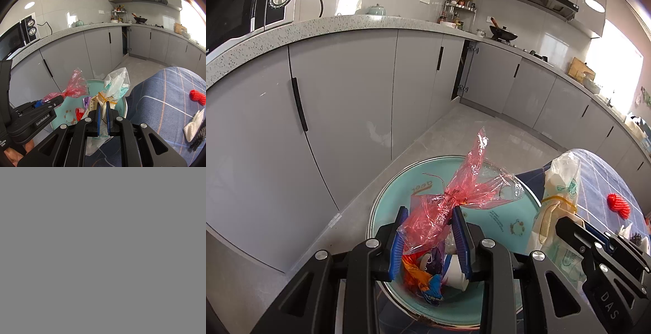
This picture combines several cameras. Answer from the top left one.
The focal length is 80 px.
The segment joining the blue plaid cloth at (167, 103) and the red bag at (76, 87) has a length of 9.1 inches.
Along the camera's viewing axis, point (93, 20) is 44.7 inches out.
The z-distance from the camera to point (109, 16) is 54.9 inches.
The estimated depth of the red bag at (76, 87) from the camera is 7.0 inches.
